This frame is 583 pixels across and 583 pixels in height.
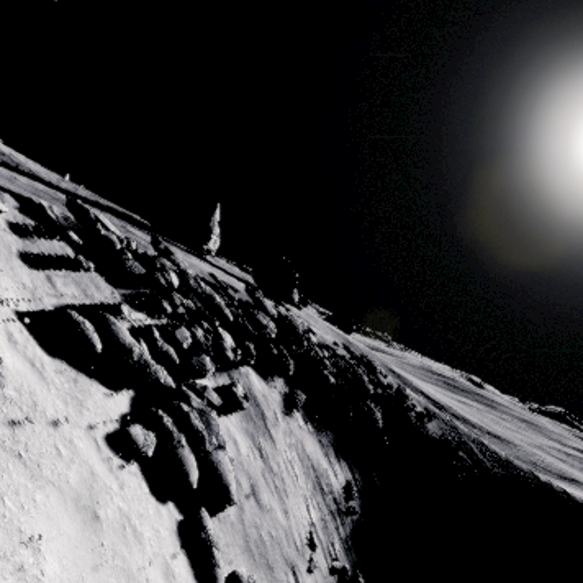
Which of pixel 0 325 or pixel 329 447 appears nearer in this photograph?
pixel 0 325

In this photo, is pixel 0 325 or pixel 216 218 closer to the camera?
pixel 0 325

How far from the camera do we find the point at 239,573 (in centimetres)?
1176

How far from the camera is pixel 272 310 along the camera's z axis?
84.7ft

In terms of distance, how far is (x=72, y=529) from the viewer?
792 cm

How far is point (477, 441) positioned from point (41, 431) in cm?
3818

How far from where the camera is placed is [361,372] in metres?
29.9

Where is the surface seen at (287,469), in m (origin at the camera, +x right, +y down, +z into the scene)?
(-0.16, 6.37, 17.83)

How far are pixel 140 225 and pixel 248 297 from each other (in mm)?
30846

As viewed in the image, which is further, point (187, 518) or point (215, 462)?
point (215, 462)

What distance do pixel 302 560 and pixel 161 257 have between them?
11263mm

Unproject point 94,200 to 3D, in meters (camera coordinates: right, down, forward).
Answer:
(-19.86, -8.59, 56.17)

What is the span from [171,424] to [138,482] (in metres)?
1.91

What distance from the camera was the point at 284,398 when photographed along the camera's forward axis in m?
21.0

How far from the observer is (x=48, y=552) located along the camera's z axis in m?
7.20

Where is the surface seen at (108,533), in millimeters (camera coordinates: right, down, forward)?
(-3177, 4219, 8684)

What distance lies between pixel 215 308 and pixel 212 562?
34.5 feet

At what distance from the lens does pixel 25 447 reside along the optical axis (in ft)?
26.5

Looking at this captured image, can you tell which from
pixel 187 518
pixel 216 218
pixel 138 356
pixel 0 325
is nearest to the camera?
pixel 0 325

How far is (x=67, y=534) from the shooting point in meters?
7.76

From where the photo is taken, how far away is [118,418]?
36.5ft

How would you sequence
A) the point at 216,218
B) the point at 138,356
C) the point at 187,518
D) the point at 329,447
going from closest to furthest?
1. the point at 187,518
2. the point at 138,356
3. the point at 329,447
4. the point at 216,218

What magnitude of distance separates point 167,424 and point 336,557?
9.92 meters
